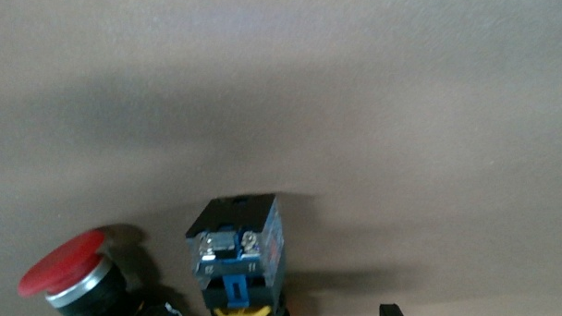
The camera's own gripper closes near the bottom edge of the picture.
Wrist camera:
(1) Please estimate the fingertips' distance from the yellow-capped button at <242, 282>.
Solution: approx. 4.1 centimetres
